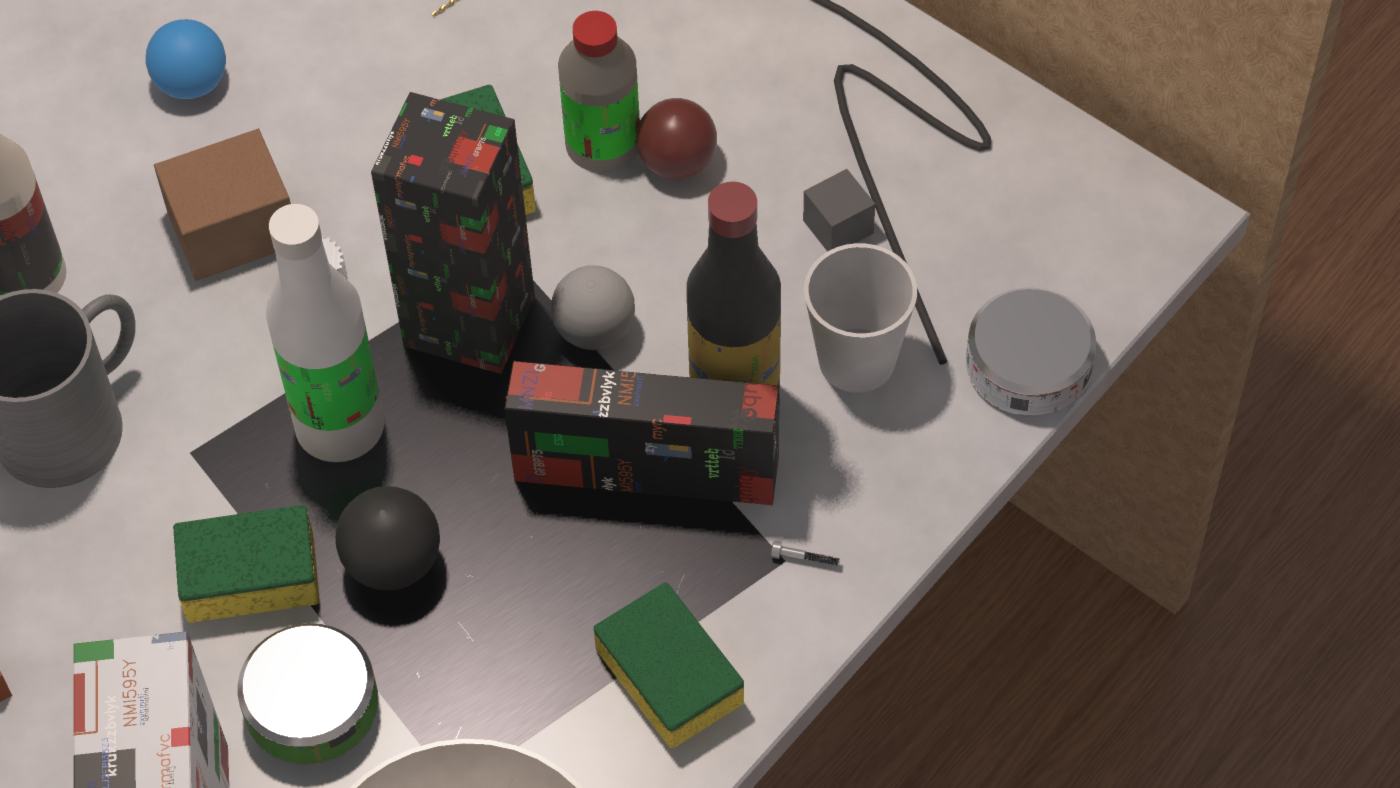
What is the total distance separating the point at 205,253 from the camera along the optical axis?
2029 millimetres

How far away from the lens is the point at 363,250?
6.764ft

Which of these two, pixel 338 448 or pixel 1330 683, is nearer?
pixel 338 448

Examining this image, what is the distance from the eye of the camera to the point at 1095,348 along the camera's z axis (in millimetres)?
1971

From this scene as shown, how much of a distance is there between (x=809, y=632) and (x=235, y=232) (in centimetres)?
48.4

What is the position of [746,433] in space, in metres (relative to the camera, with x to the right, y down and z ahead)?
(0.029, 0.025, 1.874)

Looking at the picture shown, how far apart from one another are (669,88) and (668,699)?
0.502 m

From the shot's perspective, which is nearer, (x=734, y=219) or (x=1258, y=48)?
(x=734, y=219)

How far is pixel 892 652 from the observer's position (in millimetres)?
2585

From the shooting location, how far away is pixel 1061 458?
2544 millimetres

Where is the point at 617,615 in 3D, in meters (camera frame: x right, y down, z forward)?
(-0.052, 0.140, 1.872)

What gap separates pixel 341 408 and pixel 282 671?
0.587 ft

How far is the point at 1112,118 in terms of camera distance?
2143 mm

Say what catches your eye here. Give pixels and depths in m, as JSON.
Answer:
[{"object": "ball", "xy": [185, 59], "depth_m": 2.090}, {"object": "can", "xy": [1030, 351], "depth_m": 1.967}]

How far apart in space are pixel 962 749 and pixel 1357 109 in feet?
2.613

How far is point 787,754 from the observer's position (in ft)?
8.319

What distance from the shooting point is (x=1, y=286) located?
6.618 feet

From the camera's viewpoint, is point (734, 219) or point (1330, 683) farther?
point (1330, 683)
